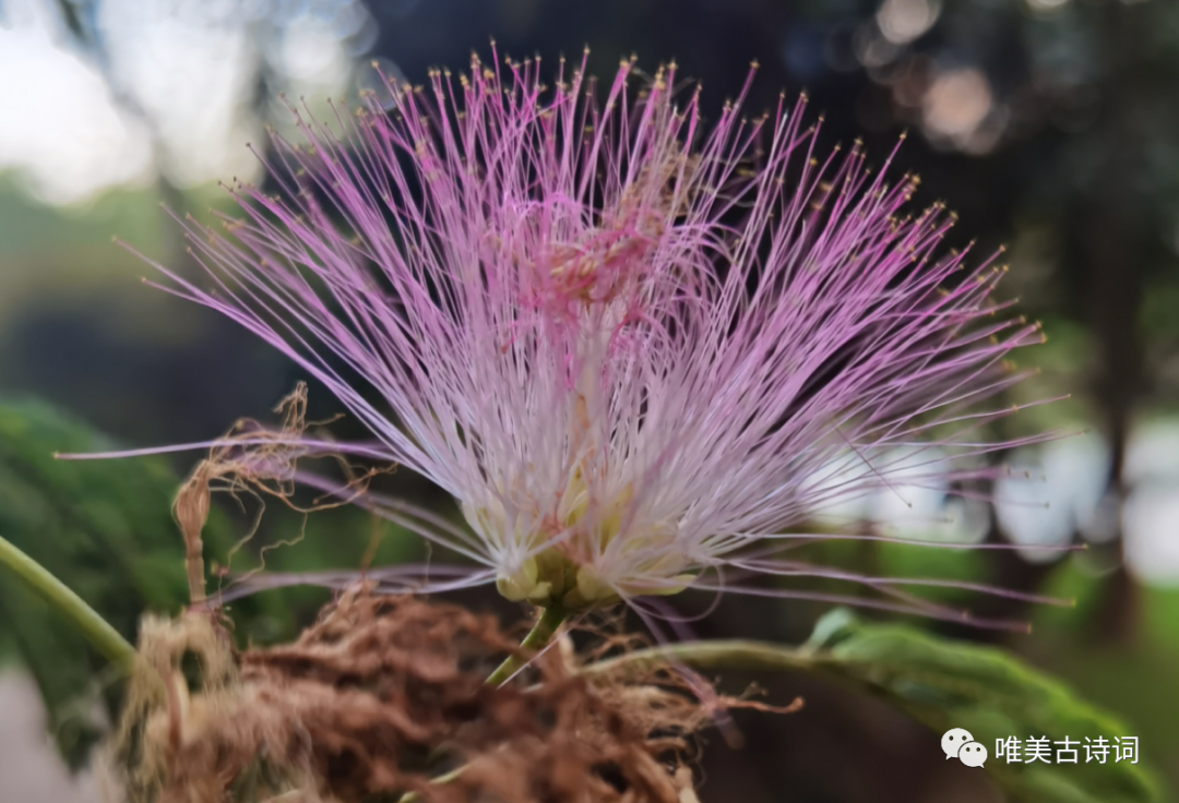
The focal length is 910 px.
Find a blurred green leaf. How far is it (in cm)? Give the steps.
Pixel: (984, 705)
Opposite edges: (817, 624), (1164, 798)
Size in the image = sqrt((1164 - 817)^2 + (798 - 624)^2) = 388 px
Physical size: about 2.3 cm
Distance from the camera = focal length * physical size / size in the image = 910 * 2.3 / 388 = 5.4 cm
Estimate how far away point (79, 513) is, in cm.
5.1
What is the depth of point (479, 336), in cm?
4.1
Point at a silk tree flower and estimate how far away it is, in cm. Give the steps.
Pixel: (615, 324)
Opposite edges: (190, 230), (1010, 407)
Size in the image = sqrt((1010 - 190)^2 + (407 - 230)^2) = 839 px
Physical size: about 4.0 cm
Distance from the camera = focal length * physical size / size in the image = 910 * 4.0 / 839 = 4.3 cm
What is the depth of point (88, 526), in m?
0.051
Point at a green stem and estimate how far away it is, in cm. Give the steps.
Pixel: (711, 658)
Opposite edges: (581, 668), (820, 656)
Size in the image = sqrt((820 - 581)^2 + (668 - 656)^2) = 239 px
Physical size: about 1.3 cm
Distance from the camera = focal length * physical size / size in the image = 910 * 1.3 / 239 = 4.9 cm
